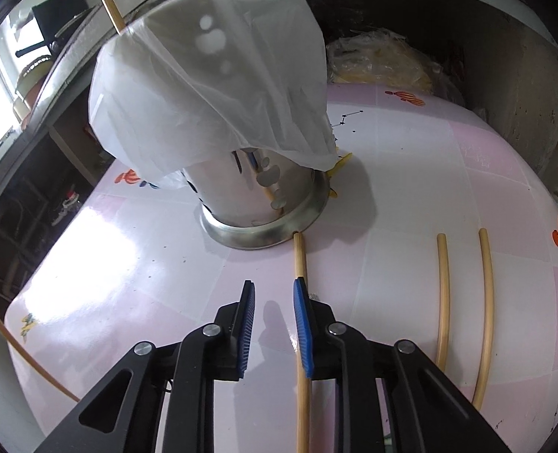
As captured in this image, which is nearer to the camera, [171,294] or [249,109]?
[249,109]

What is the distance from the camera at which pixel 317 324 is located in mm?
85

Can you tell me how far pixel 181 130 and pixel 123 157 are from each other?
45 millimetres

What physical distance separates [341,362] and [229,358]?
0.039m

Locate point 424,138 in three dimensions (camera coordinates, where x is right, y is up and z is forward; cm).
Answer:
(16.0, 9.7, 20.1)

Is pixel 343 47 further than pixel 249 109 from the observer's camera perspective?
Yes

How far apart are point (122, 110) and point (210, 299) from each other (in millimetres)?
133

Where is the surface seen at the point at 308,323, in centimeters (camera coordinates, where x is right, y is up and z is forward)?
(1.2, -3.9, 8.5)

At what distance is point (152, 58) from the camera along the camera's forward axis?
6.1cm

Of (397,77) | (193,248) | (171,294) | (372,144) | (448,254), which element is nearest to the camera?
(448,254)

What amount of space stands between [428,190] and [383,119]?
0.389 feet

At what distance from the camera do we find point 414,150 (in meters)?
0.194

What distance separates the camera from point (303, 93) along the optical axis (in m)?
0.096

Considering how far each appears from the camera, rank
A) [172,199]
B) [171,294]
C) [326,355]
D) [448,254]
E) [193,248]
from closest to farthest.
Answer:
[326,355] → [448,254] → [171,294] → [193,248] → [172,199]

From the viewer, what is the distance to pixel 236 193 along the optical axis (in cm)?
14.2

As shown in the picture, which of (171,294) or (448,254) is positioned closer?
(448,254)

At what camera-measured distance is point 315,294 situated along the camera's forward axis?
140 mm

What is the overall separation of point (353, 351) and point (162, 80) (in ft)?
0.405

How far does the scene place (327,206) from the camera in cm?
17.8

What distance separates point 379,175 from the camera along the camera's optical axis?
0.185 m

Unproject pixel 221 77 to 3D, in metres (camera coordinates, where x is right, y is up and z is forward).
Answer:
(-0.022, 0.057, 0.072)

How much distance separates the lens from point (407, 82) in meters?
0.266

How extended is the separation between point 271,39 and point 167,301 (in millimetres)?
183
